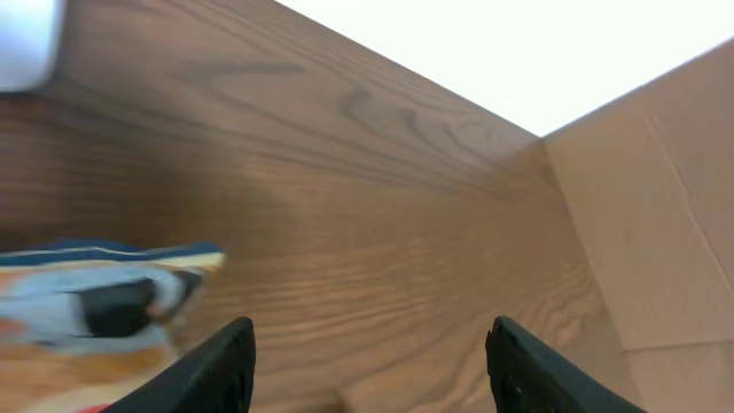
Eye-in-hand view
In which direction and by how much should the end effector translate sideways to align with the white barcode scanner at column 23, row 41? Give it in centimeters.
Just about 13.4 cm left.
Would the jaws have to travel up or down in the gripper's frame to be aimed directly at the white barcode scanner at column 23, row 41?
You'd move up.
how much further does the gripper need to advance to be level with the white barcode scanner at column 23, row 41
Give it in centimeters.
Roughly 8.7 cm.
